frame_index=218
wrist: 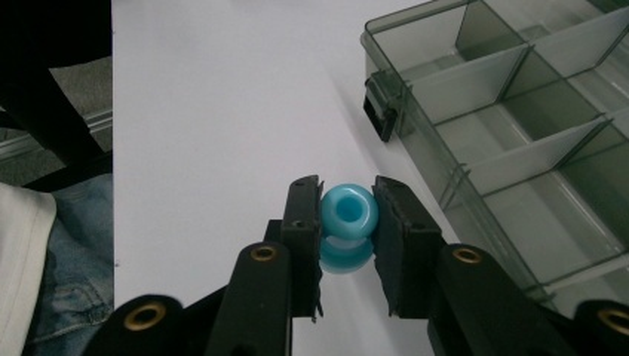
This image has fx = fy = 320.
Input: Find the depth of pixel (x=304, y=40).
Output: 235 mm
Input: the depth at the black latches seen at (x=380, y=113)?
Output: 165 mm
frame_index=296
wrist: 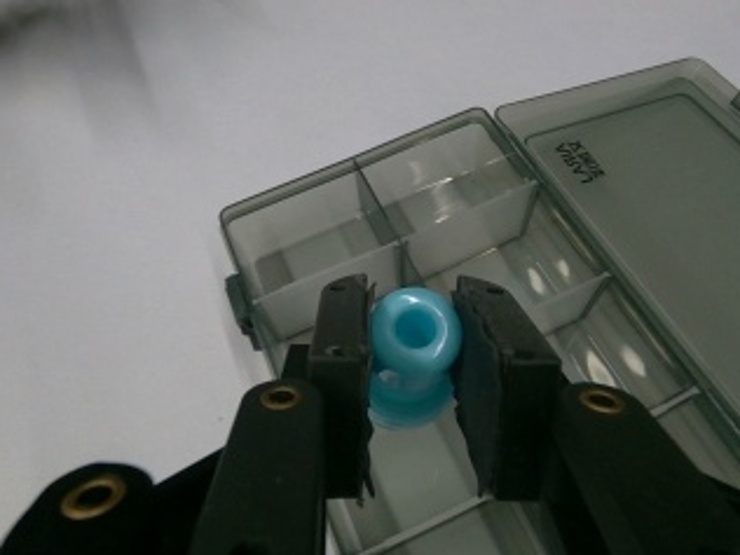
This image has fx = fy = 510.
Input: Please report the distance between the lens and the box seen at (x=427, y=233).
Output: 209 mm
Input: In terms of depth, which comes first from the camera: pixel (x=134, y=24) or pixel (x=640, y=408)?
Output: pixel (x=640, y=408)
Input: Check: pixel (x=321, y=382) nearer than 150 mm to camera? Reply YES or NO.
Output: YES
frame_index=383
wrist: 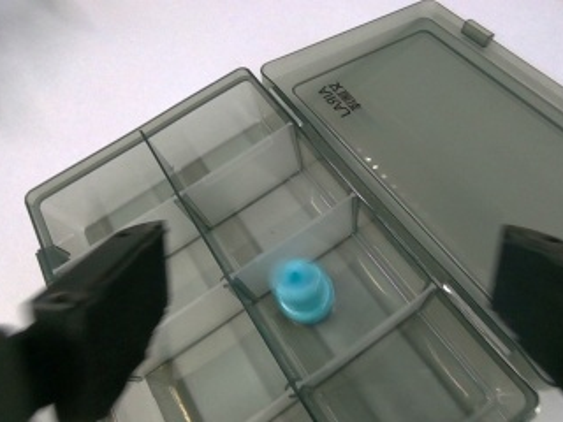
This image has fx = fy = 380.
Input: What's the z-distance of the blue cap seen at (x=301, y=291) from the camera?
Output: 157 mm
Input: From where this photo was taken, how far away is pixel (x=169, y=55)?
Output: 282 mm
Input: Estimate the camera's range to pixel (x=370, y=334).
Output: 168 mm
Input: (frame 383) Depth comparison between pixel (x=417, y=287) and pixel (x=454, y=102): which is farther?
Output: pixel (x=454, y=102)
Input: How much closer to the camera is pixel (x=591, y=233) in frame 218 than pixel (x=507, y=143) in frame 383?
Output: 55 mm
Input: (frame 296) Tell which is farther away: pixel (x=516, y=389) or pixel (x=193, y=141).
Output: pixel (x=193, y=141)
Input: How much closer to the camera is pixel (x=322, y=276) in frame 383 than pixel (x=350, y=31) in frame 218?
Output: 70 mm
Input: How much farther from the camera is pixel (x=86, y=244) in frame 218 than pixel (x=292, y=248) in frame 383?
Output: 126 mm
